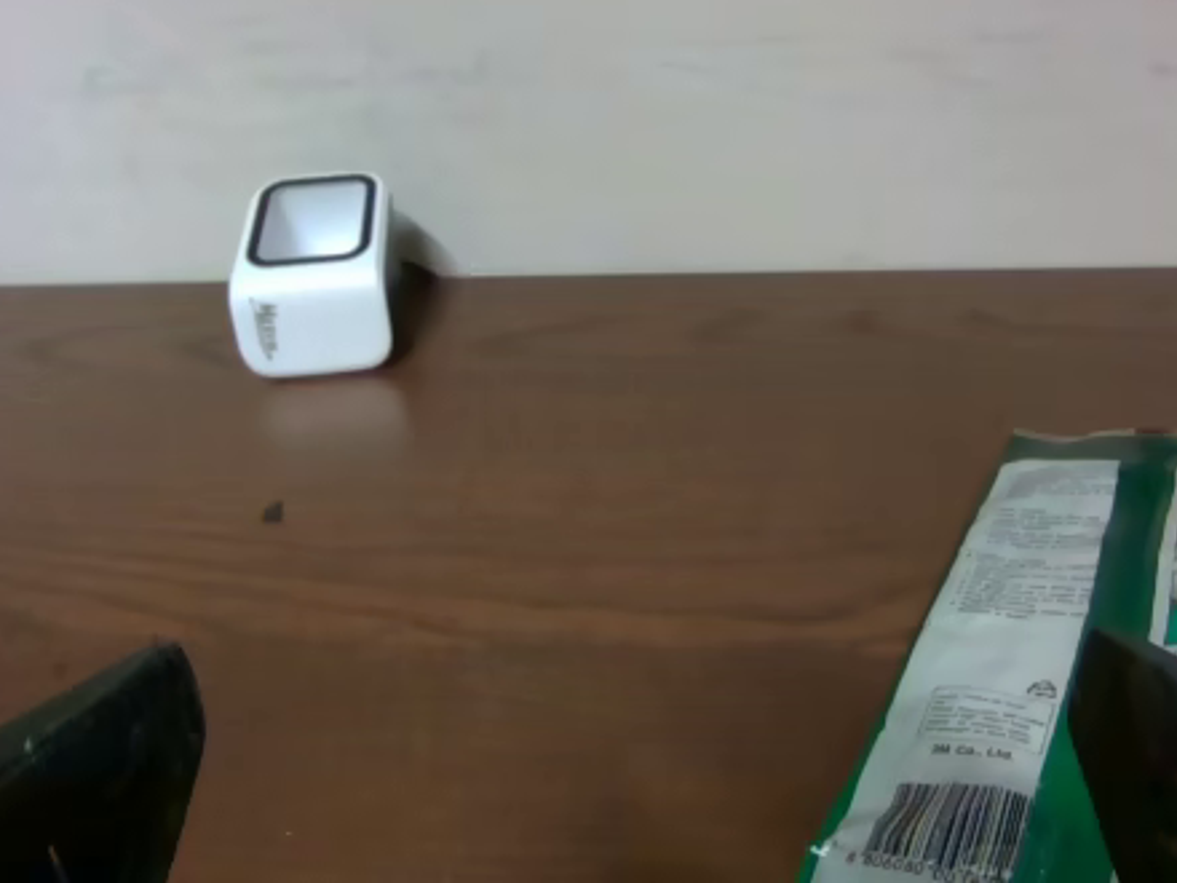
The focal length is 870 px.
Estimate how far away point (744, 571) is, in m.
0.352
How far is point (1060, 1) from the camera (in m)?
0.514
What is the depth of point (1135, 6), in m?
0.513
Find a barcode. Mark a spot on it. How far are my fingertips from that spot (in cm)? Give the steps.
Where the fingertips would meet: at (618, 716), depth ≈ 9.5 cm
Barcode: at (953, 825), depth ≈ 22.0 cm
Forward = object depth − fingertip depth = 22.0 − 9.5 = 12.5 cm
Right of the fingertips ≈ 8.5 cm
Down from the fingertips ≈ 7.5 cm
Distance = √(forward² + right² + down²) = √(12.5² + 8.5² + 7.5²) = 16.9 cm
